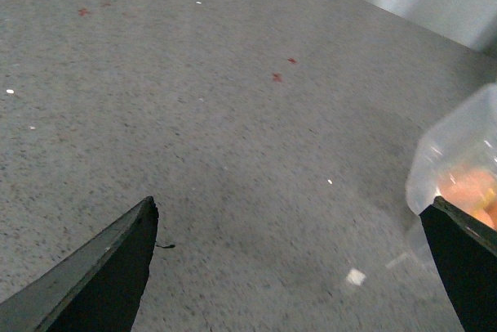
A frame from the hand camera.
### Is the egg near (465,188) beyond where the jaws end up after a 7.5 cm advance along their pointing direction? Answer in JSON.
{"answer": true}

### right of the claw: the egg near (465,188)? Answer in JSON.
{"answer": true}

